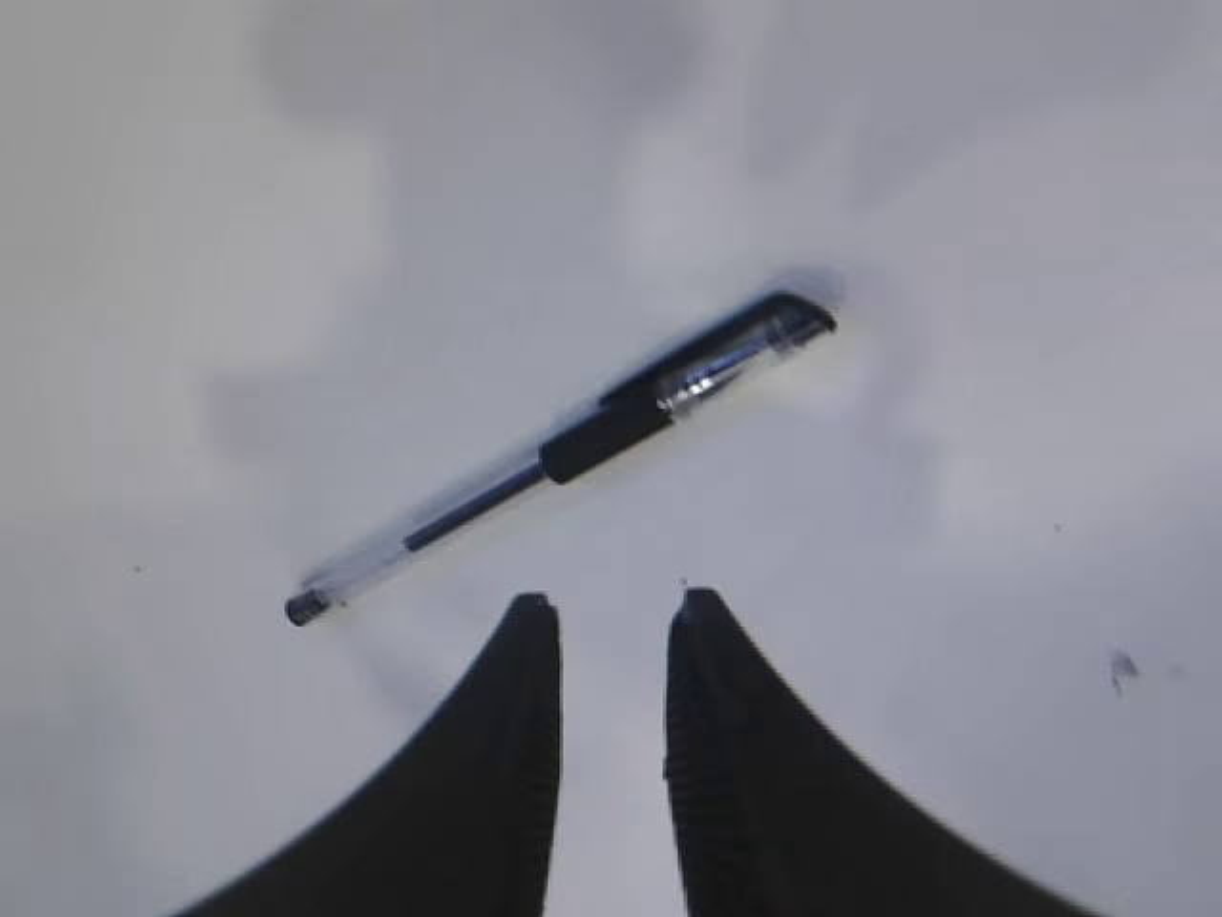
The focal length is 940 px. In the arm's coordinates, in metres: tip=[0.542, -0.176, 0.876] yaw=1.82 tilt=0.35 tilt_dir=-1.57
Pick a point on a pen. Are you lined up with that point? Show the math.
Pen: pixel (783, 323)
Going straight down, the gripper lands at: (732, 416)
Offset right in the image ≈ 0.011 m
Offset up in the image ≈ 0.022 m
Image right, in the arm's axes = (cos(yaw), sin(yaw)) = (cos(1.82), sin(1.82)) = (-0.247, 0.969)
Image up, in the arm's axes = (-sin(yaw), cos(yaw)) = (-0.969, -0.247)
Move = offset right × image right + offset up × image up = 0.011 × (-0.247, 0.969) + 0.022 × (-0.969, -0.247) = (-0.024, 0.005) m
Target = tip + move = (0.542, -0.176) + (-0.024, 0.005) = (0.518, -0.171) m
Distance to move = √((-0.024)² + 0.005²) = 0.025 m
Lined up (within 0.02 m)? 0.025 ≥ 0.02, so no
